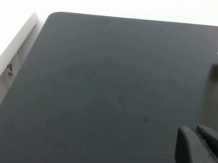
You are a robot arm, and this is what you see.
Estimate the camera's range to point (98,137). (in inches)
11.3 in
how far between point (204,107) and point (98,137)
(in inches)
6.9 in
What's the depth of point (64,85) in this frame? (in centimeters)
36.0 cm
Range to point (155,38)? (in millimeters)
502 mm
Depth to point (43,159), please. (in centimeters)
26.0 cm
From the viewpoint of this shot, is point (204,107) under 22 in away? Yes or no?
yes
